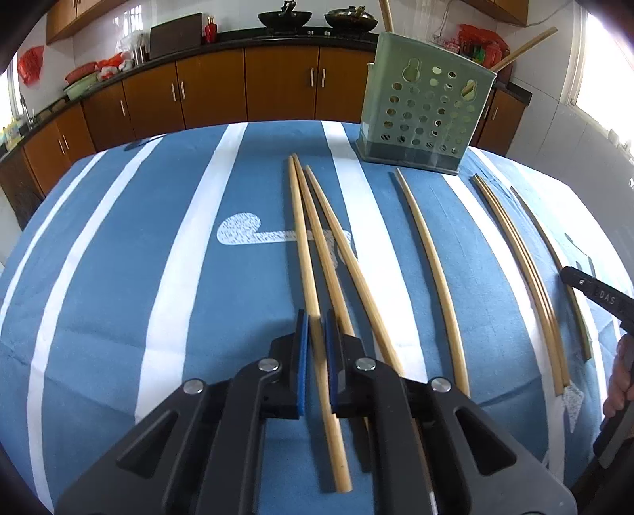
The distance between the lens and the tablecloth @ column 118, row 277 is 134 mm.
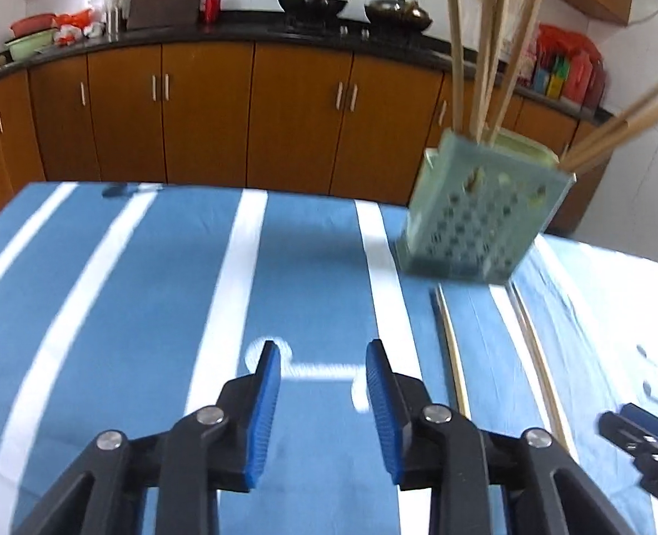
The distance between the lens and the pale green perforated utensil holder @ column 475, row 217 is 277 mm.
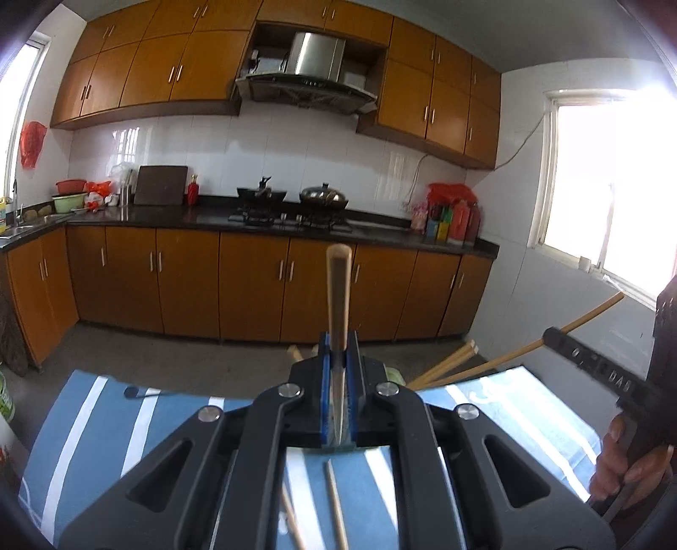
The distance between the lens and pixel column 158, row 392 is 366 mm.
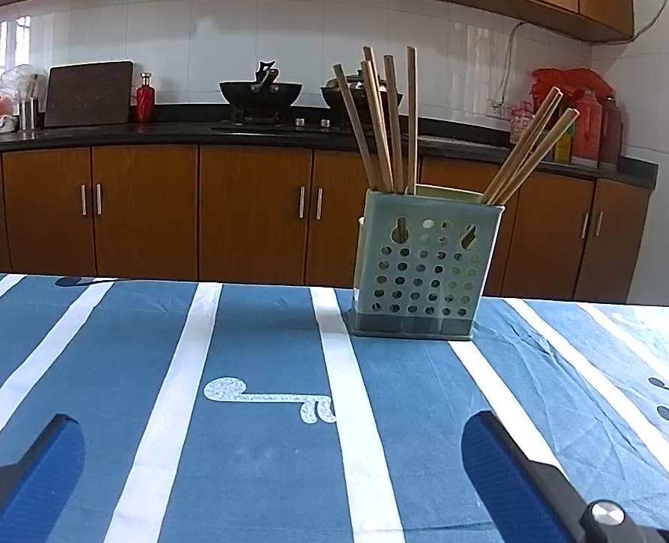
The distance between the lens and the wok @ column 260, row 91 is 1525 mm.
